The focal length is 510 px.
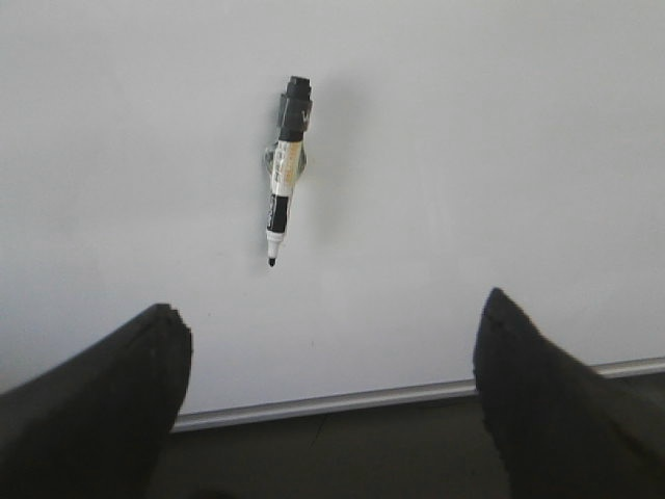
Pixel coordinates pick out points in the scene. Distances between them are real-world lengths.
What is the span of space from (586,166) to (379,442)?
294 mm

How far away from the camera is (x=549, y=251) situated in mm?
422

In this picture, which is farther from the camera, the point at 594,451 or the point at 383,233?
the point at 383,233

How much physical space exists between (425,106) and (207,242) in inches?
7.45

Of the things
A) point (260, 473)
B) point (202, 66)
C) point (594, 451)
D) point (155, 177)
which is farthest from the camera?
point (260, 473)

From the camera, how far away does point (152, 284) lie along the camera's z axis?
1.291 ft

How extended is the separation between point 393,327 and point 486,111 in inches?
7.56

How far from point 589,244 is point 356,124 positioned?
22.2 cm

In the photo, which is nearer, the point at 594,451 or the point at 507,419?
the point at 594,451

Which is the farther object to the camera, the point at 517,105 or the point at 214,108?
the point at 517,105

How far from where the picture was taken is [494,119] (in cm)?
37.2

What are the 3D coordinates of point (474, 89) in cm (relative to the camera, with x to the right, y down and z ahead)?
(10.0, -9.6, 36.2)

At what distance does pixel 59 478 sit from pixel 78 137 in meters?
0.318

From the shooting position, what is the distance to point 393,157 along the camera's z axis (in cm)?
37.6

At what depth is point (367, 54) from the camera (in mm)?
344

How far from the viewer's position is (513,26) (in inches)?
13.66

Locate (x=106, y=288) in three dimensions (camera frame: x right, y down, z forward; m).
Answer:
(-0.173, 0.047, 0.390)

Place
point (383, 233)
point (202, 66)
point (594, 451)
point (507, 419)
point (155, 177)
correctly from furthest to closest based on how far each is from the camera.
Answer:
point (383, 233), point (155, 177), point (202, 66), point (507, 419), point (594, 451)

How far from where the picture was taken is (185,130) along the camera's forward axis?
0.349 m

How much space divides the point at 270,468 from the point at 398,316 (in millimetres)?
175

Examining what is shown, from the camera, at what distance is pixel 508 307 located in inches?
4.19

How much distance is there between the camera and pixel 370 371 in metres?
0.452

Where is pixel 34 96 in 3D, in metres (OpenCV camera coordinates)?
(-0.191, -0.083, 0.329)
